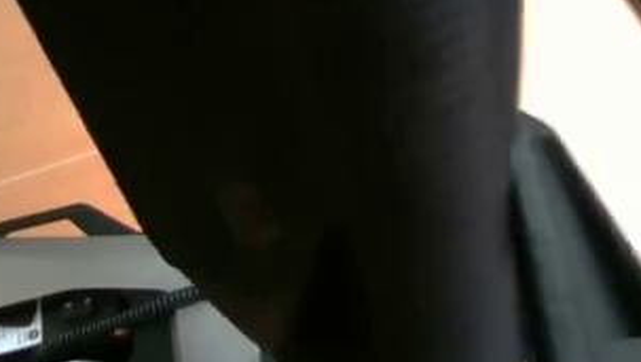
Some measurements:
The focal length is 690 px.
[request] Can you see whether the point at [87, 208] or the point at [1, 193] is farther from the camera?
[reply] The point at [1, 193].
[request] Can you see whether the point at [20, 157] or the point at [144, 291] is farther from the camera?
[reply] The point at [20, 157].
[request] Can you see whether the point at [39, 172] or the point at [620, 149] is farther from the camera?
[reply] The point at [39, 172].
